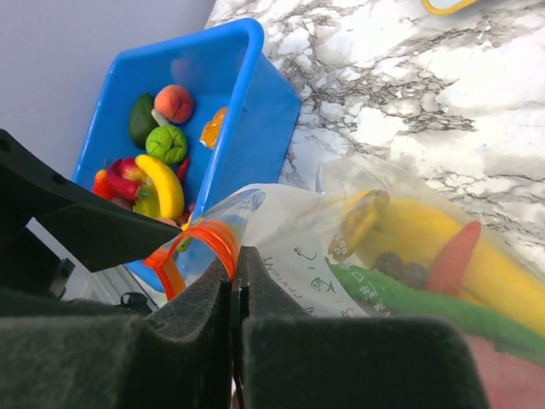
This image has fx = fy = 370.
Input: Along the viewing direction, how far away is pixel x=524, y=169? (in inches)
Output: 12.1 in.
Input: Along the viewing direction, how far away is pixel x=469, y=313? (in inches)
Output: 10.5 in.
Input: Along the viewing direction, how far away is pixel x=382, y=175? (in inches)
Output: 14.9 in.
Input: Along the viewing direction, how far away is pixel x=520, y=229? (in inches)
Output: 11.7 in.
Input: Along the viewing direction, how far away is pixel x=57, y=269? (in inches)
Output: 8.7 in.
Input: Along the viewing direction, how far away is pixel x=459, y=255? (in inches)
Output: 11.4 in.
